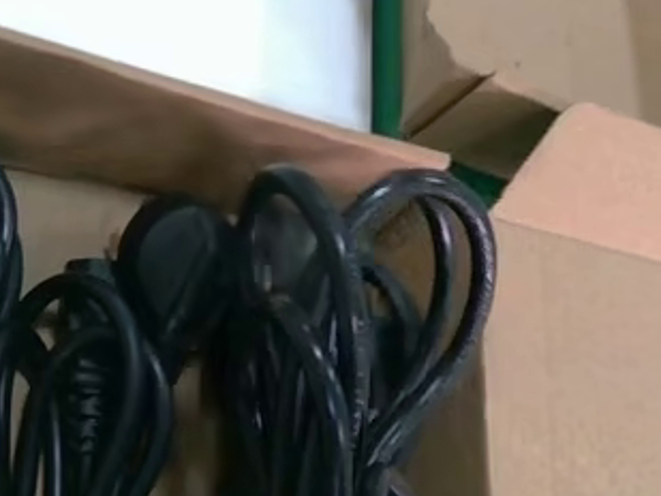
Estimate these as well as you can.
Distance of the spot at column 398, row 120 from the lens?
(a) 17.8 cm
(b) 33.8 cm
(b) 33.8 cm
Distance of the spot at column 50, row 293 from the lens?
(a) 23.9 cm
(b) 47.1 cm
(a) 23.9 cm
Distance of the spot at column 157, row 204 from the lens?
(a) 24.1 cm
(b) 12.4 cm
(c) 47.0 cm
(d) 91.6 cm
(a) 24.1 cm
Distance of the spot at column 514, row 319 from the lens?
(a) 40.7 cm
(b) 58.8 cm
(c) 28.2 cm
(c) 28.2 cm
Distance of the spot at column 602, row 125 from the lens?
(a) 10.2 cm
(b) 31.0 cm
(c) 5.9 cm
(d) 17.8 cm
(b) 31.0 cm
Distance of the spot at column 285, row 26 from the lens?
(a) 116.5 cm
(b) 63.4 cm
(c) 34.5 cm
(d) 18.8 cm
(c) 34.5 cm
